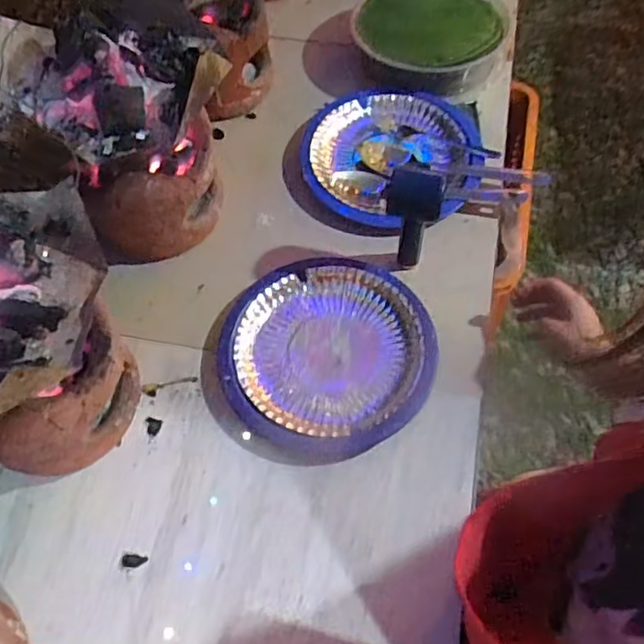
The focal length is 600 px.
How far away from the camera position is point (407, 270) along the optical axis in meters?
0.770

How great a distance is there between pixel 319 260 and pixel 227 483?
29.1cm

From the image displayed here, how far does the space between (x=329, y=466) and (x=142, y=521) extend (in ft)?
0.681

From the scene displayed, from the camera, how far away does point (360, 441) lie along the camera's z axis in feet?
2.140

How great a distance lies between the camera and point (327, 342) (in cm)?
72.2

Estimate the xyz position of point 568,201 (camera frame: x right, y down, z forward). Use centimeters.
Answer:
(70.1, -34.3, 170.8)

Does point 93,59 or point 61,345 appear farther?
point 93,59

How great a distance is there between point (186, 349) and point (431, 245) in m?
0.337

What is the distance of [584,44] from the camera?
6.521 ft

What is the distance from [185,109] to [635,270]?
4.208 ft

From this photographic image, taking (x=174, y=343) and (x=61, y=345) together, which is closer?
(x=61, y=345)

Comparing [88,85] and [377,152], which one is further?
[377,152]

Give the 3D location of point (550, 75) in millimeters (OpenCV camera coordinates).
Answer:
(746, -803, 1957)

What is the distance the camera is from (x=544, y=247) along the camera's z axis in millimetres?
1661

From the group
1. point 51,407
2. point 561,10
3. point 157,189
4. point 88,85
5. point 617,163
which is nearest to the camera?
point 51,407

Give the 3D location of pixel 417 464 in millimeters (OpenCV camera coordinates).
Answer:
(103, 153, 647)

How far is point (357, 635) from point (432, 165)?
0.597 m

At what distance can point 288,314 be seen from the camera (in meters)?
0.742

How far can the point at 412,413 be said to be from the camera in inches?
26.08

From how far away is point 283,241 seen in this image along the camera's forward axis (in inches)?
31.82

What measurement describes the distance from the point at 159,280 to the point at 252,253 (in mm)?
125

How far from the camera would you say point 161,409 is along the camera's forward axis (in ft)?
2.286

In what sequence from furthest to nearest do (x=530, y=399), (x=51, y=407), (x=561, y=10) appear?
(x=561, y=10), (x=530, y=399), (x=51, y=407)
